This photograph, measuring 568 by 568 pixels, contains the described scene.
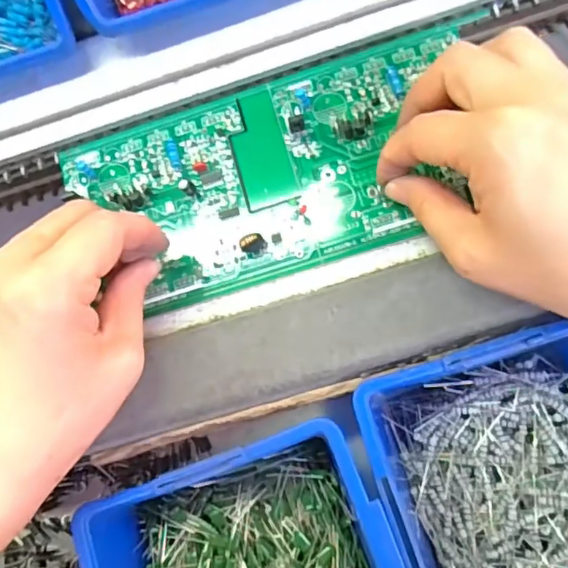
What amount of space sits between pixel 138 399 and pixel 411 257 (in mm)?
133

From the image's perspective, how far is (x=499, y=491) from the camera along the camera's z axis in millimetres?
244

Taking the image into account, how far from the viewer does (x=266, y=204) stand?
255 mm

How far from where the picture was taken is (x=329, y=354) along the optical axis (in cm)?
22.7

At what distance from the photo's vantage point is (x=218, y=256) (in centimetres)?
25.2

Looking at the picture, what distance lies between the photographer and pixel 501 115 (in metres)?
0.17

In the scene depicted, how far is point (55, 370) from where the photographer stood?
0.603 feet

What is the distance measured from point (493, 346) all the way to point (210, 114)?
0.17m

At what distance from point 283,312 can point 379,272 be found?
4.5cm

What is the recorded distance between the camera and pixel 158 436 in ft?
0.77

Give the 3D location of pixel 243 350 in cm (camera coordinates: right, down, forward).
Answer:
(-1.7, 2.8, 23.0)

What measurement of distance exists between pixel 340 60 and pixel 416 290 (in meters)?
0.12

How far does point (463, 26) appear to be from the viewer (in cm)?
25.8

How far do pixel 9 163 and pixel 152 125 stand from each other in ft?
0.25

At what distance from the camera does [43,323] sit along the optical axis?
0.18 meters

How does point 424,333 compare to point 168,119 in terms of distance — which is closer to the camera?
point 424,333

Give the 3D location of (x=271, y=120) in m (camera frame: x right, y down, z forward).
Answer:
(-0.006, -0.079, 0.262)

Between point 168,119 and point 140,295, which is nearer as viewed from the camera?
point 140,295

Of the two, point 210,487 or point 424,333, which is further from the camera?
point 210,487

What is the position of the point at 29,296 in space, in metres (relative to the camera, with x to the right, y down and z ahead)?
(-0.082, 0.004, 0.173)
